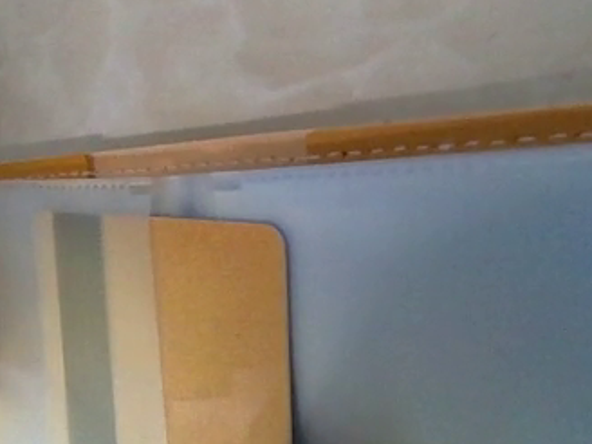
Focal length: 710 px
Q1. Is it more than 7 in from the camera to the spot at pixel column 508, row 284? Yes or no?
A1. No

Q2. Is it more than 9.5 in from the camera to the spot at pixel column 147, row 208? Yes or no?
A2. No

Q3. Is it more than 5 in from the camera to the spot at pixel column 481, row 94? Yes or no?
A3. No

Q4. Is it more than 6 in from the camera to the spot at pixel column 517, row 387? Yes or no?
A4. No

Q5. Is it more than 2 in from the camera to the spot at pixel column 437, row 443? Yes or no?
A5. Yes

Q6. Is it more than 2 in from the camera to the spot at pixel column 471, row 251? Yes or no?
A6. Yes

